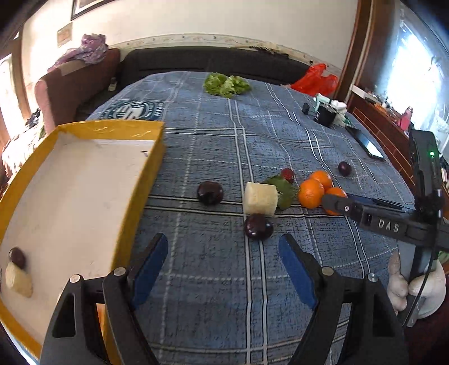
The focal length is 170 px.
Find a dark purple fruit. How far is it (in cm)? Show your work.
Pixel: (209, 191)
Opposite edges: (197, 193), (223, 193)
Apparent size = 223 - 197 = 26 px
Real size: about 2.7 cm
Depth = focal length * real size / apparent size = 170 * 2.7 / 26 = 17.7 cm
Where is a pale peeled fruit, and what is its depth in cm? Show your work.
Pixel: (259, 196)
Opposite edges: (259, 213), (261, 183)
Apparent size = sqrt((261 - 259)^2 + (213 - 183)^2) = 30 px
Real size: about 3.1 cm
Depth = focal length * real size / apparent size = 170 * 3.1 / 30 = 17.6 cm
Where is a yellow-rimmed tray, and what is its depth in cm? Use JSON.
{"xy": [83, 233], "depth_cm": 13.5}
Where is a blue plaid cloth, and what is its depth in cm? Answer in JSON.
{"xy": [223, 302], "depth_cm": 12.4}
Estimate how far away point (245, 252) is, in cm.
15.9
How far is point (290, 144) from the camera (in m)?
0.299
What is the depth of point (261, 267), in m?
0.149
